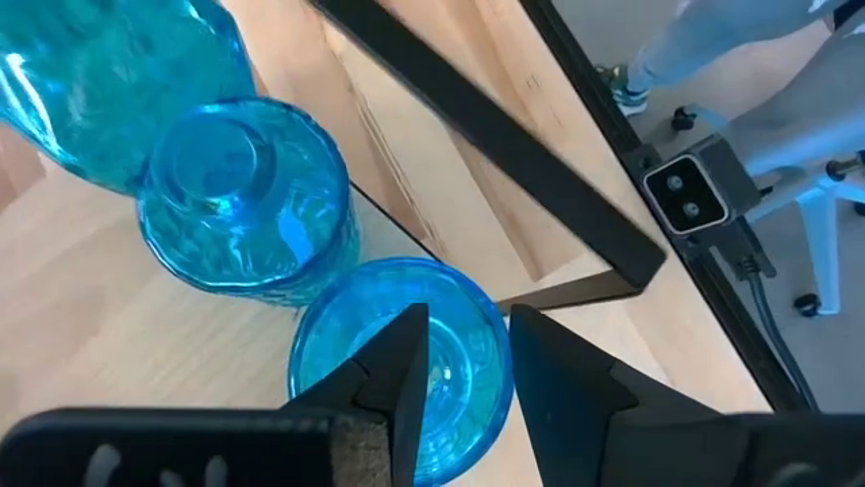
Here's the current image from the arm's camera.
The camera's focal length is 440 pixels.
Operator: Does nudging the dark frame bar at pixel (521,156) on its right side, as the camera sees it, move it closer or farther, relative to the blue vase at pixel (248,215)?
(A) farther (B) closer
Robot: B
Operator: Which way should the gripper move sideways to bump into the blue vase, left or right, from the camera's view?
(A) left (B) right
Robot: A
